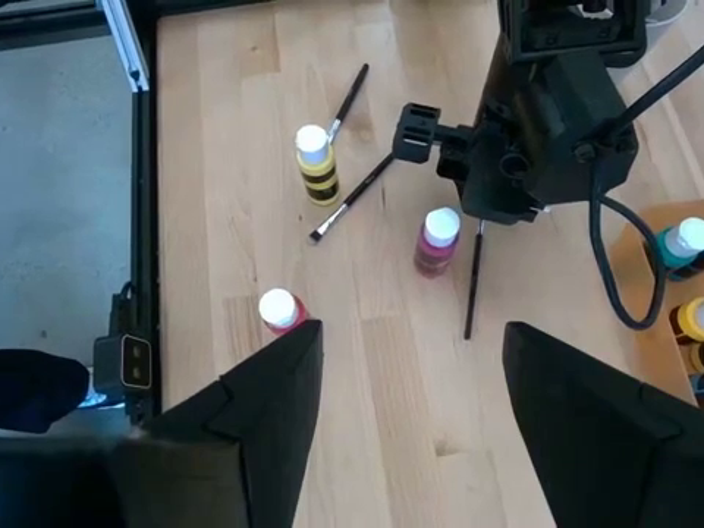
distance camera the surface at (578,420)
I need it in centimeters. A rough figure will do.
7
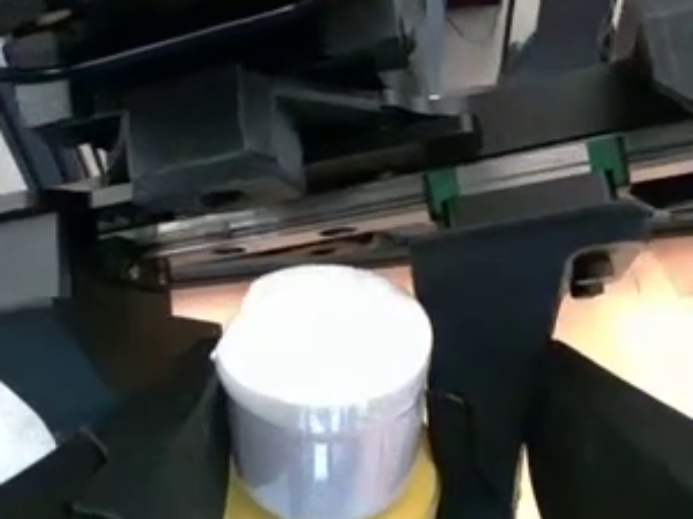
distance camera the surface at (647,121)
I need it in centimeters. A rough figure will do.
11
